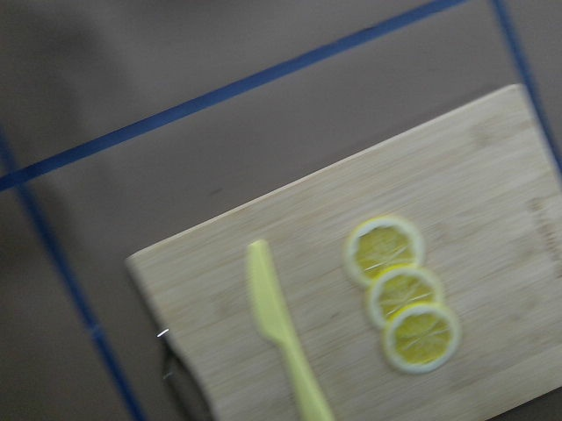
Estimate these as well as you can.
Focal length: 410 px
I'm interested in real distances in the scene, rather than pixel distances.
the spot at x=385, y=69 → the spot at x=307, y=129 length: 3.0 inches
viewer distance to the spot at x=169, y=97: 12.2 inches
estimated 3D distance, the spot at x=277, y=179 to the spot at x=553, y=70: 9.3 inches
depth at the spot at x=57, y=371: 12.6 inches
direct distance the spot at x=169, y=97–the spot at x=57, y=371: 9.1 inches
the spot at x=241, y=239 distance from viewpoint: 12.0 inches
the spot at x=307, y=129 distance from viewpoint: 12.5 inches
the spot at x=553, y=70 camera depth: 12.6 inches
